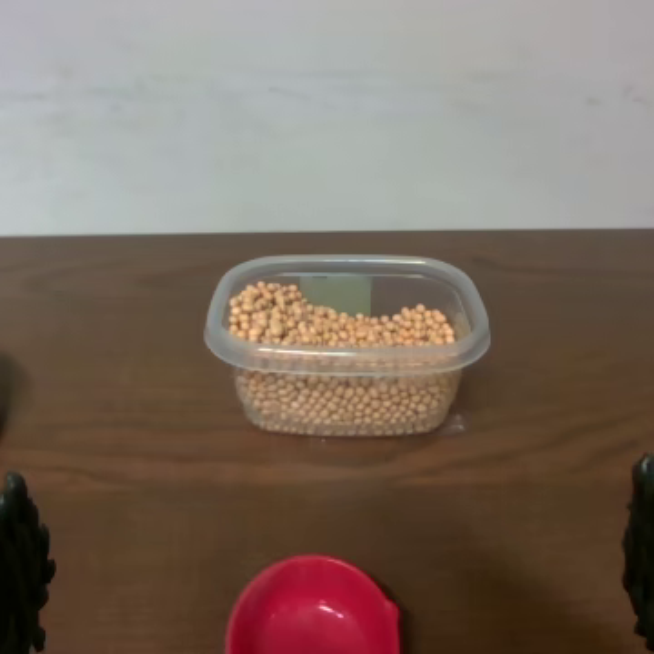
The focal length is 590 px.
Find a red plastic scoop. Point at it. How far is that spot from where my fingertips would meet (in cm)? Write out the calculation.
Where the fingertips would meet: at (320, 540), depth ≈ 9.5 cm
Red plastic scoop: at (313, 609), depth ≈ 23.4 cm
Forward = object depth − fingertip depth = 23.4 − 9.5 = 13.9 cm
Right of the fingertips ≈ -0.3 cm
Down from the fingertips ≈ 7.9 cm
Distance = √(forward² + right² + down²) = √(13.9² + (-0.3)² + 7.9²) = 16.0 cm
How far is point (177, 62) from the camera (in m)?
0.531
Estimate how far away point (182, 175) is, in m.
0.585
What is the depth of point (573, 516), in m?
0.301
